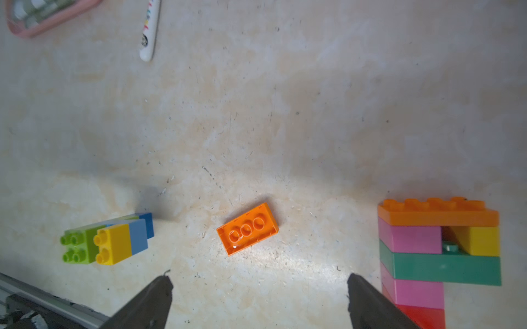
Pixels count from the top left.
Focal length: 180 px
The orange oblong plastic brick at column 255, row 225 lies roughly 10 centimetres from the fingertips.
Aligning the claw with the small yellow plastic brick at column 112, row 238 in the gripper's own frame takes 14 centimetres left and 4 centimetres down.
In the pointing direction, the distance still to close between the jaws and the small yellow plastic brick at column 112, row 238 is 7 centimetres.
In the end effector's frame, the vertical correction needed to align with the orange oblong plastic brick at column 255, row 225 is 4 centimetres down.
